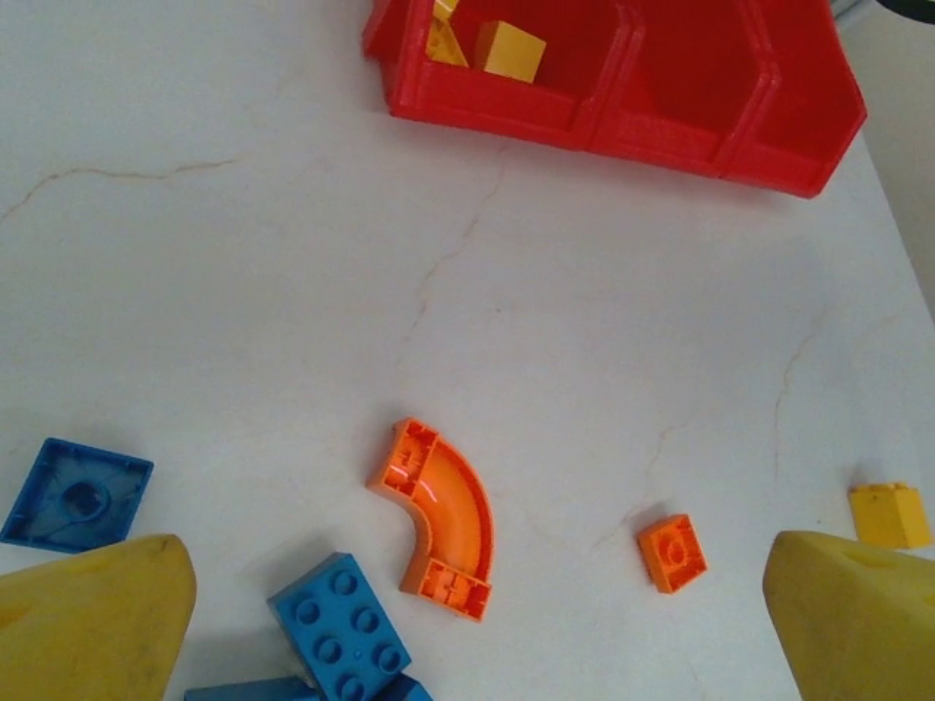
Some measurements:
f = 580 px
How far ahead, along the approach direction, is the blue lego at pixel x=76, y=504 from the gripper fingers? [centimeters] 7.1
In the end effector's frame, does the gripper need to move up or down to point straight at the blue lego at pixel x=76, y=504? down
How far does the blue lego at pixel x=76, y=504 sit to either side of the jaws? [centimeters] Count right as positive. -12.6
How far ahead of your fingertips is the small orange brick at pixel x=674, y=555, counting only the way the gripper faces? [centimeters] 16.1
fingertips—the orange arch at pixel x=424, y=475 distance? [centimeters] 15.6
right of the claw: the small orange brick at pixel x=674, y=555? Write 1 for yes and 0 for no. 1
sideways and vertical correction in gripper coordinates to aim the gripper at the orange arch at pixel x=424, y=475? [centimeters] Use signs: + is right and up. (-2.1, -8.3)
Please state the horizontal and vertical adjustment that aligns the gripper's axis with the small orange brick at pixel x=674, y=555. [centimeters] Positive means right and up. (10.8, -16.2)
